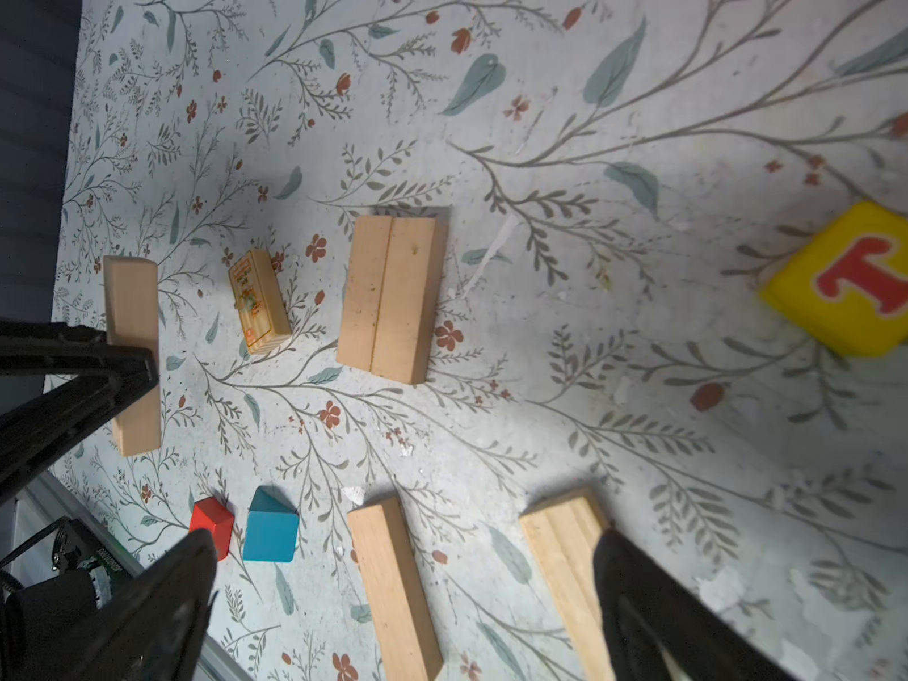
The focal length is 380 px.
Prompt: Seen from the wrist camera, should the robot steer its gripper left or right to approach the yellow cube near (x=828, y=296)?
1) right
2) left
Response: 1)

Prompt: To move the yellow cube near (x=828, y=296) toward the middle of the image, do I slide it right or left?
1) right
2) left
Response: 2)

Prompt: In pixel coordinates with the origin at the top-left and y increasing downward, which has the smaller y value: the grooved tan plank near (x=374, y=225) or the smooth tan plank near (x=377, y=526)?
1) the grooved tan plank
2) the smooth tan plank
Response: 1)

